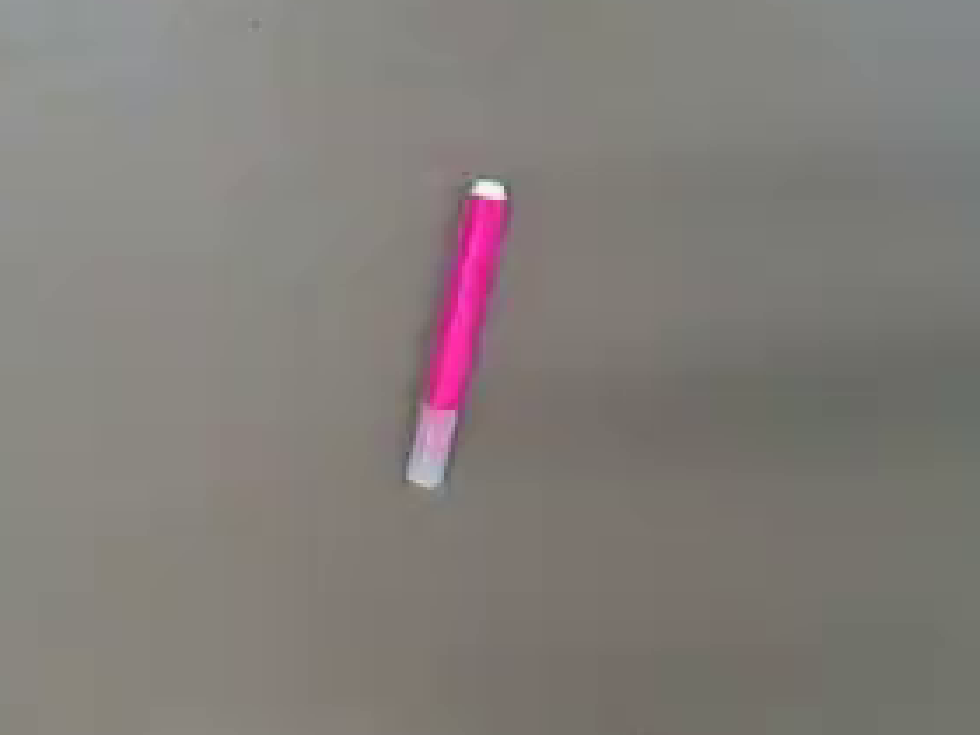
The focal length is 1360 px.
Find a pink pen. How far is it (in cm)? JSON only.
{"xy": [484, 204], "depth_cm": 55.6}
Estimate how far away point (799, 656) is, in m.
0.60
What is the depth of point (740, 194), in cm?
56.1
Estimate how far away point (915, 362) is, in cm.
57.2
